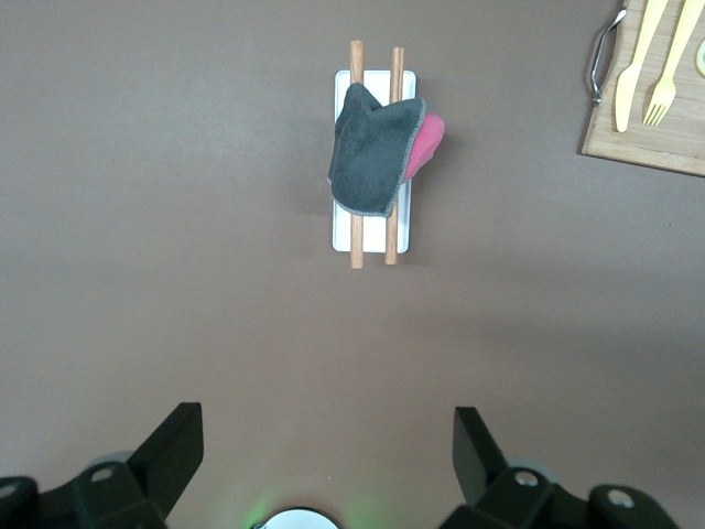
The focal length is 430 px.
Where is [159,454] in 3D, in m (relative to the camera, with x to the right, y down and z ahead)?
(-0.056, 0.052, 0.120)

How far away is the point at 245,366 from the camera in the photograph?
65.3cm

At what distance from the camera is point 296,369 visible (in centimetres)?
64.9

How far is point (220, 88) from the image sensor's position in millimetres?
578

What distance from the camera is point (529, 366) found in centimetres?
62.7

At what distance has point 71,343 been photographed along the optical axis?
2.169ft

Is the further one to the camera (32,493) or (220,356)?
(220,356)

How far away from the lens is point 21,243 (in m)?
0.634

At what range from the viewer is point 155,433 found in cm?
12.9

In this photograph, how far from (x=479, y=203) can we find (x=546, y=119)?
0.138 m

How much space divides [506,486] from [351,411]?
0.578 metres

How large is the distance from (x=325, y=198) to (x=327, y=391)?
0.954 ft

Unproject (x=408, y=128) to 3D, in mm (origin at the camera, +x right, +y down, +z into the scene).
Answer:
(55, -148, 450)

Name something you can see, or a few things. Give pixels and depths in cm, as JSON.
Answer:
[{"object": "white tray", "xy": [371, 233], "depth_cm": 58.2}, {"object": "wooden board", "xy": [671, 142], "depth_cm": 54.8}, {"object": "dark grey cloth", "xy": [375, 149], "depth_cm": 45.2}]

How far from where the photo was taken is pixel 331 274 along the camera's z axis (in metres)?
0.619

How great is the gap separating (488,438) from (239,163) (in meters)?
0.548

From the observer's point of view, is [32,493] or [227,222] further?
[227,222]
